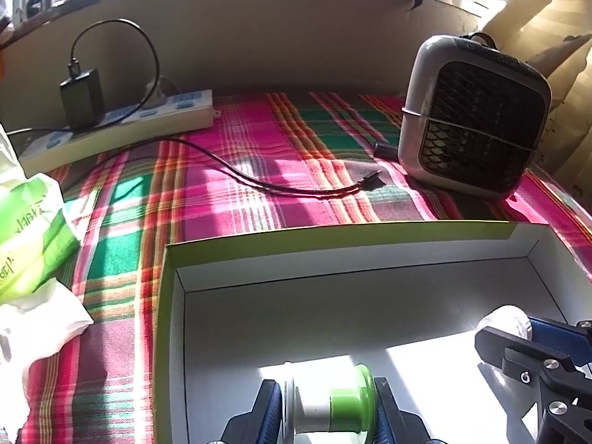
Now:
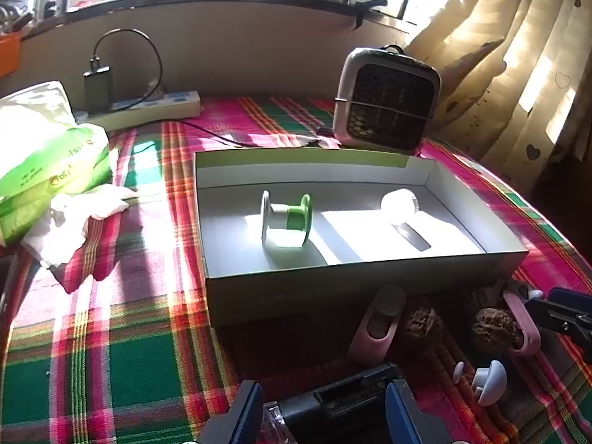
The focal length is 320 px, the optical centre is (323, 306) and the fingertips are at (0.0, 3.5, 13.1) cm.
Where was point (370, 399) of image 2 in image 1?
out of view
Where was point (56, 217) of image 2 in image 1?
[2, 344]
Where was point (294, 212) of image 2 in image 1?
[343, 408]
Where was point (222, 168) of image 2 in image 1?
[226, 264]
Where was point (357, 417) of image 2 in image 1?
out of view
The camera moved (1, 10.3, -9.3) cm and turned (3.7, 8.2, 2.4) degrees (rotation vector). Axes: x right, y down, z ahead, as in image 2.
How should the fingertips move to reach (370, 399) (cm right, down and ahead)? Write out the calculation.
In image 1: out of view, so can't triangulate
Depth ≈ 13.3 cm
Right of the camera ≈ 2.1 cm
Down from the camera ≈ 4.0 cm
Offset = (right, down, depth) - fingertips = (2.1, 4.0, 13.3) - (0.0, 3.5, 13.1) = (2.1, 0.5, 0.2) cm
Between the fingers? maybe
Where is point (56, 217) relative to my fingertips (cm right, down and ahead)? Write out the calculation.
In image 1: (2, 344)
Lens distortion: too large to triangulate
Depth ≈ 17.0 cm
Right of the camera ≈ -19.9 cm
Down from the camera ≈ -6.7 cm
Offset = (right, down, depth) - fingertips = (-19.9, -6.7, 17.0) - (0.0, 3.5, 13.1) = (-19.9, -10.2, 3.9) cm
Between the fingers? no
